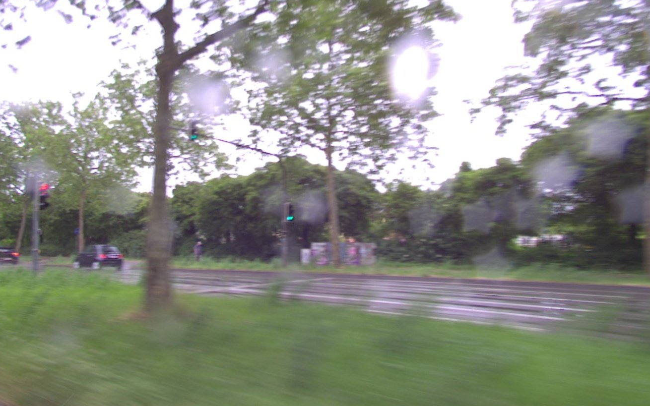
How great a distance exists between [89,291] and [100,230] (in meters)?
35.4

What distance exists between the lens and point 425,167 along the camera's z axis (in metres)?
21.5

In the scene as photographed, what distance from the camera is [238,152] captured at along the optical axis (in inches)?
846

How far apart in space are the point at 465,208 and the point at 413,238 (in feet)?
14.3

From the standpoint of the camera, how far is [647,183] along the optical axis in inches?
775

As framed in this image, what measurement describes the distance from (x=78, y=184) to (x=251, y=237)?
15801 mm

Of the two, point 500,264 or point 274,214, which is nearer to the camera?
point 500,264

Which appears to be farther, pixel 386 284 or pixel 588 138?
pixel 588 138

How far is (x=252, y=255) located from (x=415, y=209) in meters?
11.8

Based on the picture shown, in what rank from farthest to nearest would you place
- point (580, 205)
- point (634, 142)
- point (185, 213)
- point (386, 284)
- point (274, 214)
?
point (185, 213) > point (274, 214) > point (580, 205) > point (634, 142) > point (386, 284)

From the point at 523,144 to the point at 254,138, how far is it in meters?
12.3

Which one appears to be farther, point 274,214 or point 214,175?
point 214,175

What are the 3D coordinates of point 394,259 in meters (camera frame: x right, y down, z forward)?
(3.92, 3.10, 28.26)

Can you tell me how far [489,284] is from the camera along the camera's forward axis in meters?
16.7

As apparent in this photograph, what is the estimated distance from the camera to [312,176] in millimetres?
29516

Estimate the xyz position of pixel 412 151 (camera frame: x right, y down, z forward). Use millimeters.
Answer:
(3807, -2147, 22083)

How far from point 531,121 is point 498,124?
1.70 m

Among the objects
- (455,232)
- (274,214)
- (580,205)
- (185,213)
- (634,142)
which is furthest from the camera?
(185,213)

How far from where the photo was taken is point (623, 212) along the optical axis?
2076 cm

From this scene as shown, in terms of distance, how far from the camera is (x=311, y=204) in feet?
92.6

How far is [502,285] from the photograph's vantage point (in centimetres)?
1636

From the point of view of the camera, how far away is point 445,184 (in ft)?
93.0

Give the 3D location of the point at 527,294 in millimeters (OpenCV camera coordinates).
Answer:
(6248, 2781, 15637)
